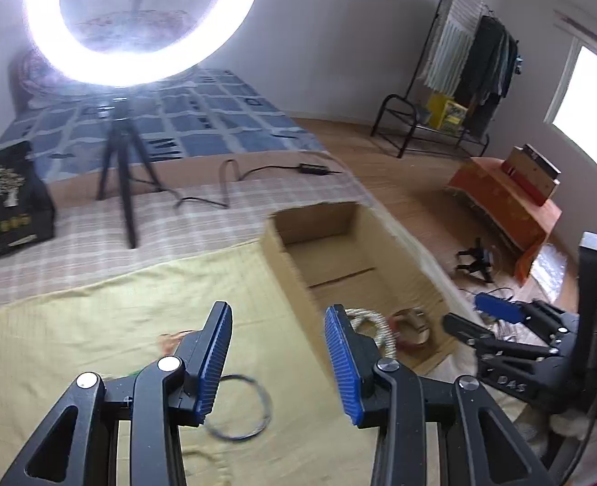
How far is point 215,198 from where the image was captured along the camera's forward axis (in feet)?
1.475

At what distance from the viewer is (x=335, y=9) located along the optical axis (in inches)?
50.76

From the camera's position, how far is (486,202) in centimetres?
137.2

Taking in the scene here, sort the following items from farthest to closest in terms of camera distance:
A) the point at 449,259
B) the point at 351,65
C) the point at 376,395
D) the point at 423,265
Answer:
the point at 351,65 → the point at 449,259 → the point at 423,265 → the point at 376,395

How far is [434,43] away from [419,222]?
1255mm

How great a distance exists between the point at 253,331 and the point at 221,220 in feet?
0.627

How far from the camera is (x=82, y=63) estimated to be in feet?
0.624

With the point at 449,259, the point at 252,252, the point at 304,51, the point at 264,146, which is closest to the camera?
the point at 252,252

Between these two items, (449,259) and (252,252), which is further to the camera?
(449,259)

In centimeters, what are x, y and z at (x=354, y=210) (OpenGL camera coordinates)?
(8.9, 5.0, -43.5)

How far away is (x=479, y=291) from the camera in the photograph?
1000 mm

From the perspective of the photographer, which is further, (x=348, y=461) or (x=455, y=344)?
(x=455, y=344)

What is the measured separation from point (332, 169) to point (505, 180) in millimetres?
1392

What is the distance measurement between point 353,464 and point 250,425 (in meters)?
0.114

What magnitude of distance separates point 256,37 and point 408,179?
1.202 meters

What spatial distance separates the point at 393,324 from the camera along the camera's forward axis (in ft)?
1.085

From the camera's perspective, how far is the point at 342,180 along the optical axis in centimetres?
59.6

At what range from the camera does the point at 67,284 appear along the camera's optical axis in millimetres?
259

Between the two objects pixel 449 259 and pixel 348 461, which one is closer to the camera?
pixel 348 461

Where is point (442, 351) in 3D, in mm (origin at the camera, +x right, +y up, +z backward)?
(182, -133, -299)

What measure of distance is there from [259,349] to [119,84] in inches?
13.51

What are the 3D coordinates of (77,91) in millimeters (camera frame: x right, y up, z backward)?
(-765, 539, -652)

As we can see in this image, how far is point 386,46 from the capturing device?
5.328 ft
